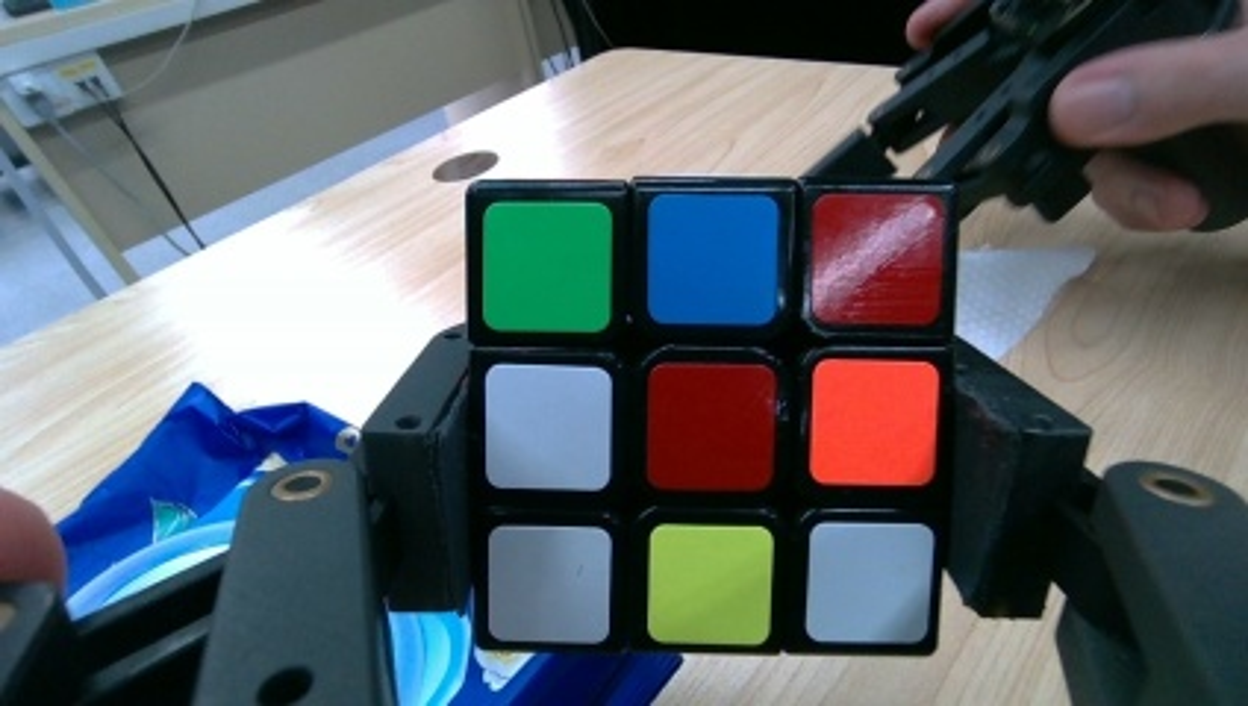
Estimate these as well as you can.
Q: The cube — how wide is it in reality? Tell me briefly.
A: Maybe 2.4 inches.
